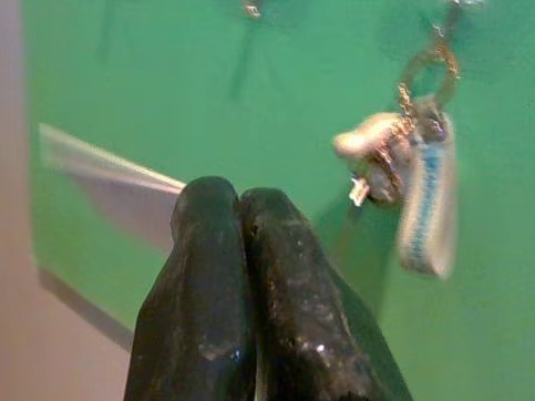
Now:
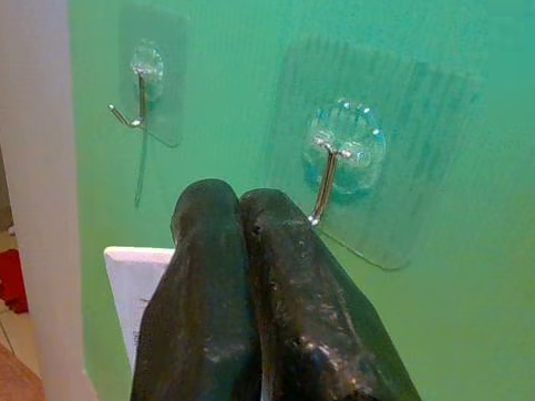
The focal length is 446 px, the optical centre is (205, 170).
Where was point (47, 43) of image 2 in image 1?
out of view
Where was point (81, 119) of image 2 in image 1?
[25, 8]
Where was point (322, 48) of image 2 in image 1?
out of view
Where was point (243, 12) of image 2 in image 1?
out of view
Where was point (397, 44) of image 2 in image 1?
out of view
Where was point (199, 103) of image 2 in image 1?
out of view
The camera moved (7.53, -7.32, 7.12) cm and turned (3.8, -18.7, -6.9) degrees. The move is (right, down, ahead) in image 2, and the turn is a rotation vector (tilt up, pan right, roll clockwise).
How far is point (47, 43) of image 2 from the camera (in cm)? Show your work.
Same point in image 1: out of view, so can't triangulate
Depth by eye ≈ 32.6 cm
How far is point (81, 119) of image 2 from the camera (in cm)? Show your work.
Same point in image 1: (25, 8)
Lens distortion: small
Without the rotation = (25, 8) rotated by (-3.8, 18.7, 6.9) degrees = (198, 40)
Parallax in x = 198 − 81 = 117 px
Pixels from centre = 198 − 205 = -7 px
Depth = (focal length × move right − pixels from centre × move ahead) / parallax = (446 × 7.53 − (-7) × 7.12) / 117 = (3358.38 − (-49.84)) / 117 = 3408.22 / 117 = 29.1 cm
